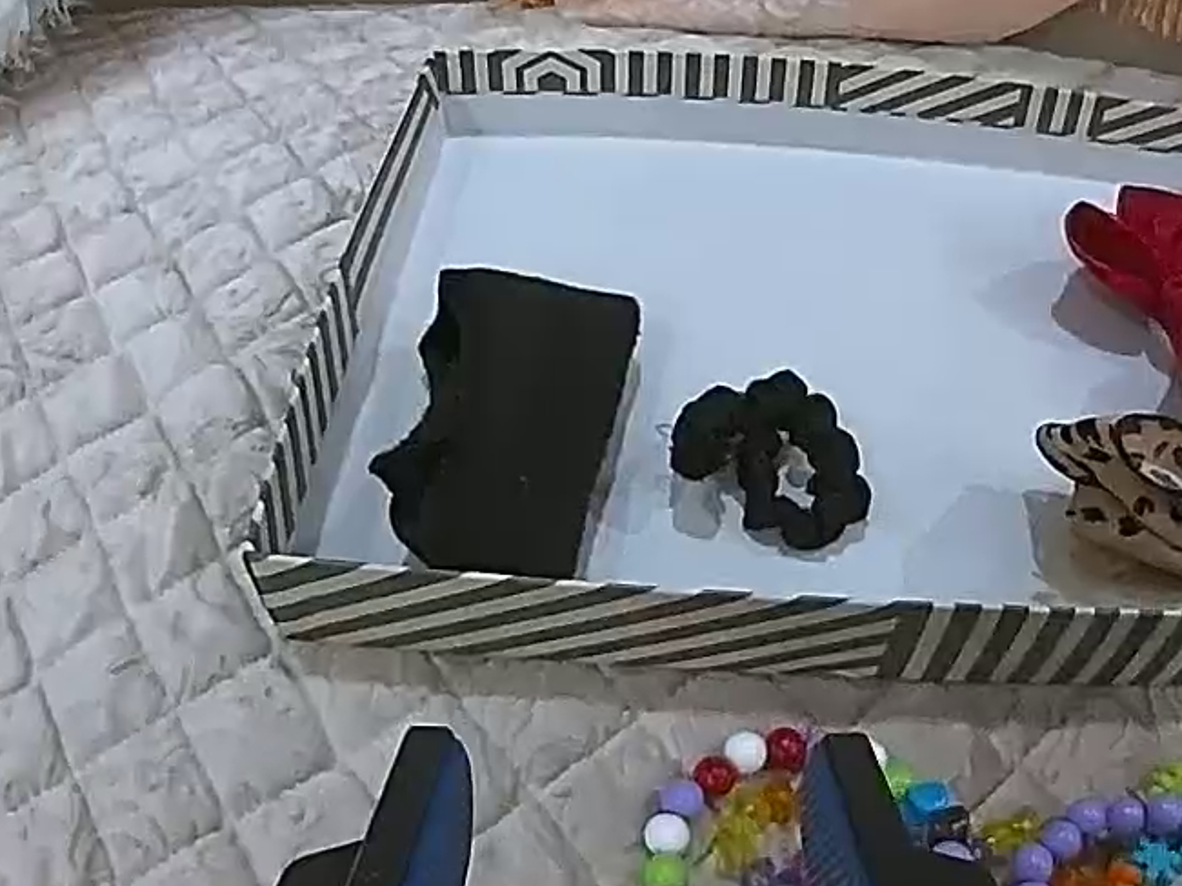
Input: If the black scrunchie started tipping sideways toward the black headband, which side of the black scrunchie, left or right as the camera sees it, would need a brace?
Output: left
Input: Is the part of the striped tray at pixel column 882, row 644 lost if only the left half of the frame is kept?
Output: yes
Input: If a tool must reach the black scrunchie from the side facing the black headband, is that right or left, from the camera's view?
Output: left
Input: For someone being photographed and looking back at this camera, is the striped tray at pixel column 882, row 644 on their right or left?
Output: left
